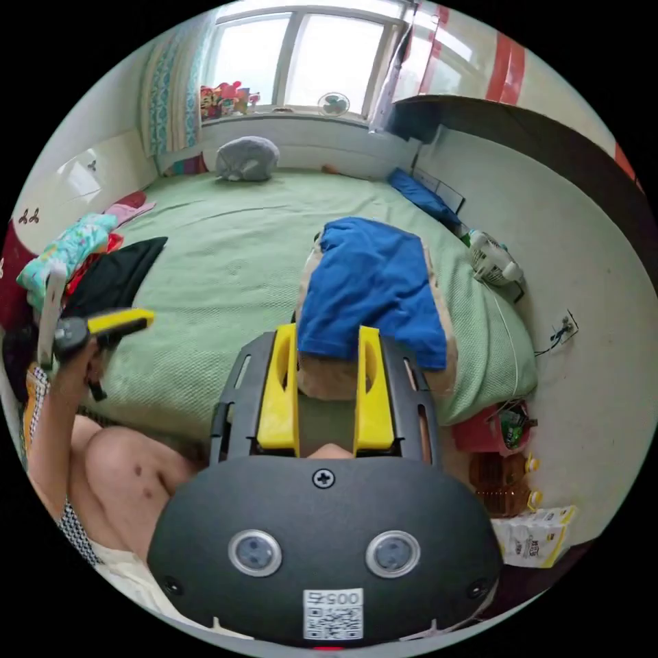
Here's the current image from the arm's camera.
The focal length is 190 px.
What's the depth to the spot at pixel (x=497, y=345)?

The spot at pixel (x=497, y=345) sits about 41.0 cm away.

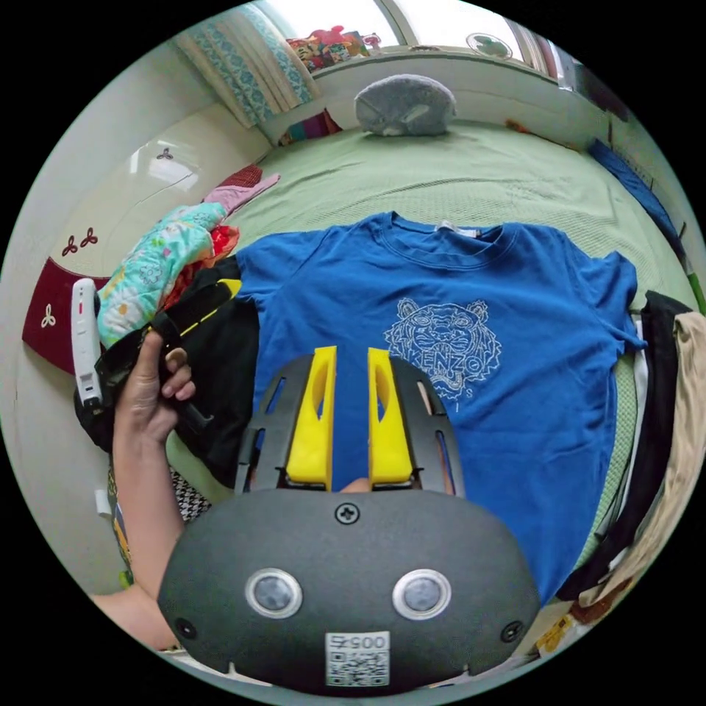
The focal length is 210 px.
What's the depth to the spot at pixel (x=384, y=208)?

The spot at pixel (x=384, y=208) sits about 32.1 cm away.

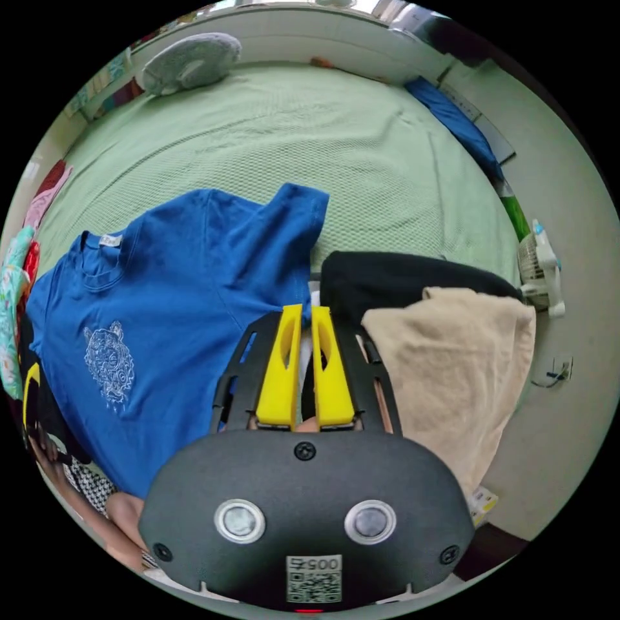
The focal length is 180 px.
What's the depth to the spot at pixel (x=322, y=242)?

The spot at pixel (x=322, y=242) sits about 20.1 cm away.

